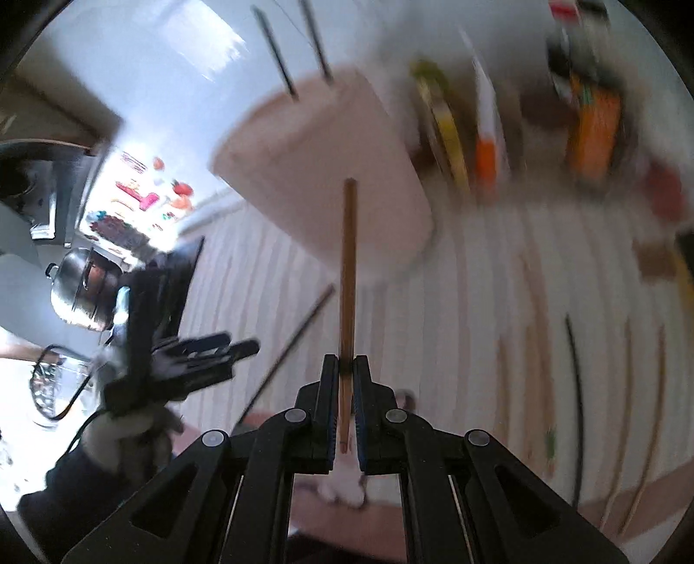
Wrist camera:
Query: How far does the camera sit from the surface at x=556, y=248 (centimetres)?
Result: The surface at x=556, y=248 appears at a camera distance of 23.7 centimetres.
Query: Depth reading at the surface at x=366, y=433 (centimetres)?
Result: The distance from the camera to the surface at x=366, y=433 is 7.3 centimetres.
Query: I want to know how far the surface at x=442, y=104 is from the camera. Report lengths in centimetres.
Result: The camera is separated from the surface at x=442, y=104 by 21.7 centimetres.
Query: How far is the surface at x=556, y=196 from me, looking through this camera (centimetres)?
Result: Relative to the camera, the surface at x=556, y=196 sits at a depth of 24.9 centimetres.
